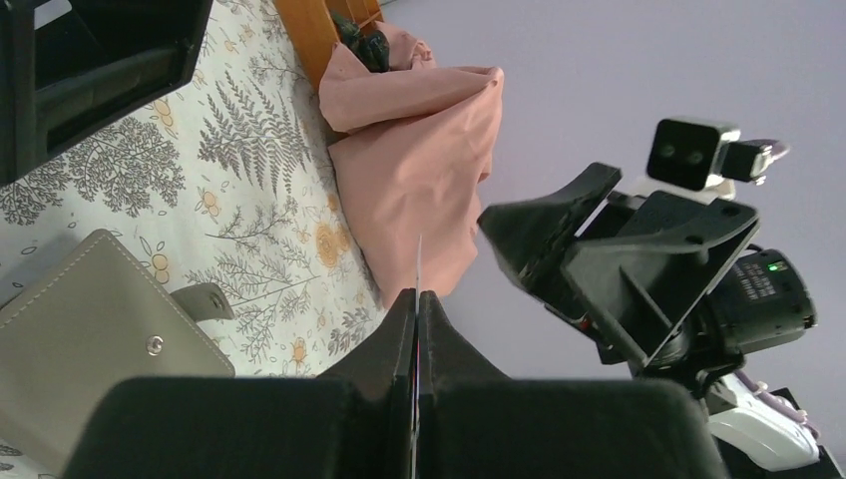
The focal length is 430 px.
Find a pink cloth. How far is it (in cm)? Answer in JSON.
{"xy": [419, 150], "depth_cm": 41.1}
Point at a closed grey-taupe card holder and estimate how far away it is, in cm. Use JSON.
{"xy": [90, 330], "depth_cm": 16.6}
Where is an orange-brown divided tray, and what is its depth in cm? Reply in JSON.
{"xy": [317, 36], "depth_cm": 43.5}
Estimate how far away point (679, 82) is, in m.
0.720
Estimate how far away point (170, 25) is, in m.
0.211
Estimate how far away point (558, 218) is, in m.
0.253
